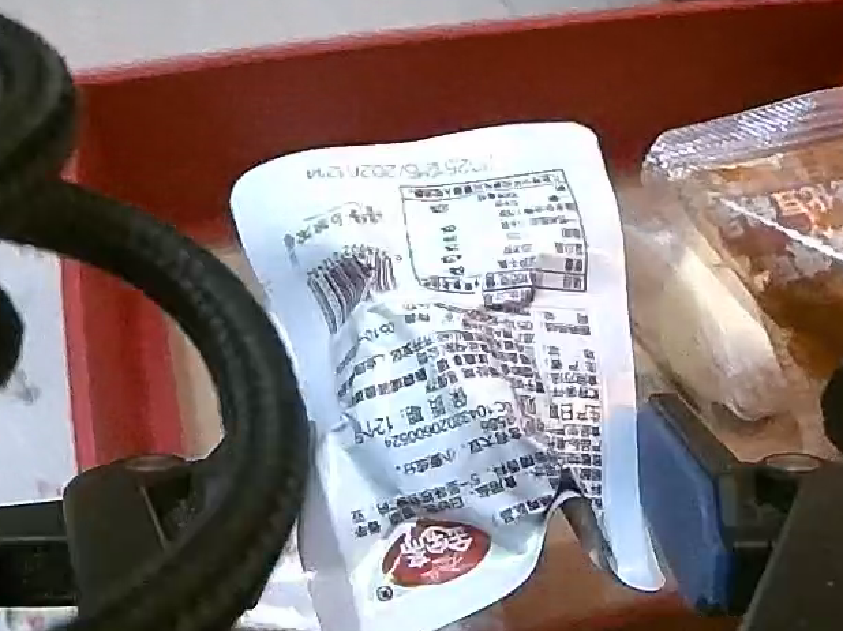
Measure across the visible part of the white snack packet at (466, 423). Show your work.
Actual size ~ 7.4 cm
Edges: (411, 143), (501, 596)
Size in the image = sqrt((501 - 411)**2 + (596 - 143)**2) = 462 px
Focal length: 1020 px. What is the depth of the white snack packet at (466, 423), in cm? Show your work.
Depth = focal length * actual size / size in the image = 1020 * 7.4 / 462 = 16.3 cm
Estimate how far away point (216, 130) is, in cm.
29.8
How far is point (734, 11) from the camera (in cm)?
33.2
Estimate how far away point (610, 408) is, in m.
0.148
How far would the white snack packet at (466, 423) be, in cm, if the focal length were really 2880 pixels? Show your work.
Depth = focal length * actual size / size in the image = 2880 * 7.4 / 462 = 46.1 cm
